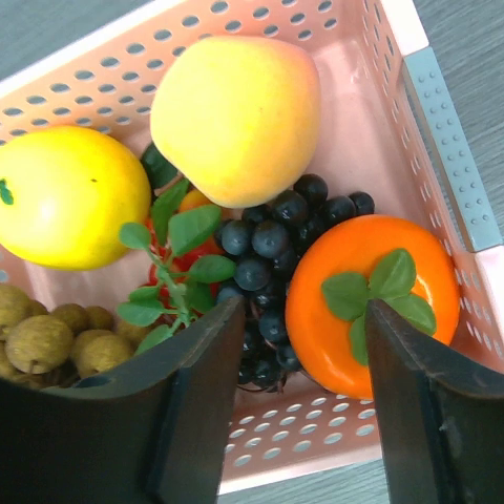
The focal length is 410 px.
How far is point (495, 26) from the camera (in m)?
0.23
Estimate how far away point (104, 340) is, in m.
0.21
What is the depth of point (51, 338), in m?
0.19
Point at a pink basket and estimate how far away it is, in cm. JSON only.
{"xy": [316, 440], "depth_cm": 18.8}
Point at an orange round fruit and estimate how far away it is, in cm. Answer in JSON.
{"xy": [353, 246], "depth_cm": 18.5}
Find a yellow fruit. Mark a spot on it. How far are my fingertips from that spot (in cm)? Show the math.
Where the fingertips would meet: pixel (303, 306), depth: about 14.9 cm
Yellow fruit: pixel (61, 188), depth: about 20.0 cm
Forward = object depth - fingertip depth = 20.0 - 14.9 = 5.1 cm
Right of the fingertips: about -11.9 cm
Down from the fingertips: about -5.1 cm
Total distance = sqrt(forward^2 + right^2 + down^2) = sqrt(5.1^2 + (-11.9)^2 + (-5.1)^2) = 13.9 cm
